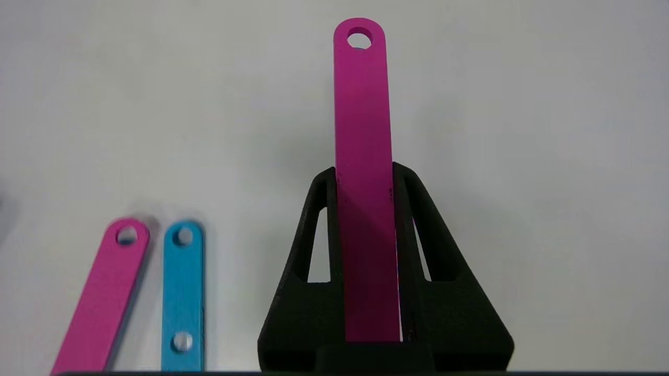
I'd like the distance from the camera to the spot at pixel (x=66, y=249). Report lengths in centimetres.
17.0 centimetres

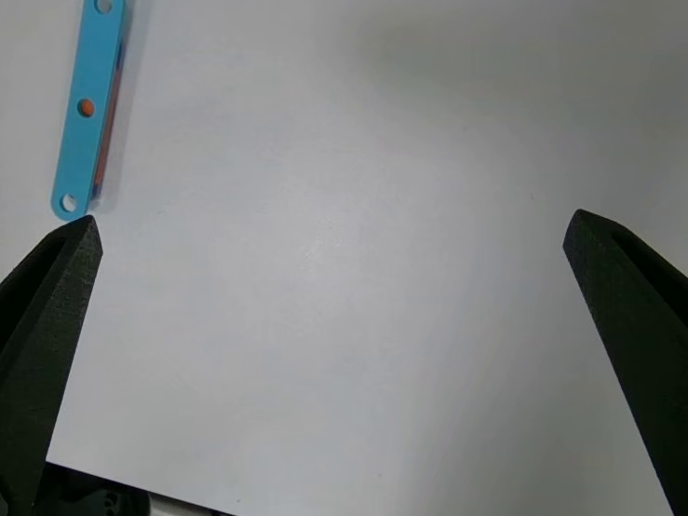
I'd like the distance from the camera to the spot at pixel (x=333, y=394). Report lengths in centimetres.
32.8 centimetres

